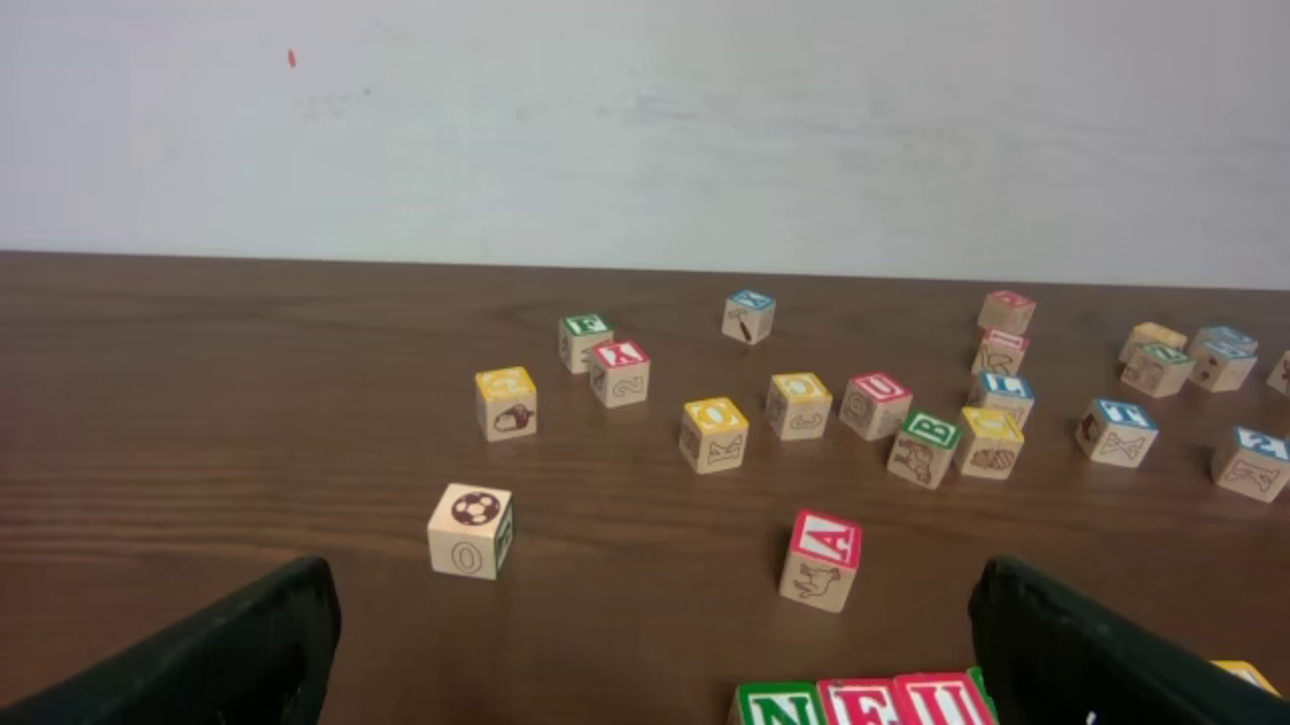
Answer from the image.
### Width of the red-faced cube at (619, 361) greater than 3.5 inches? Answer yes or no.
no

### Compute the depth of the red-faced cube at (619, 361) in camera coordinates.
approximately 42 centimeters

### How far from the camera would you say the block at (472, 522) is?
approximately 29 centimeters

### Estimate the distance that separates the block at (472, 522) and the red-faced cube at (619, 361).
approximately 16 centimeters

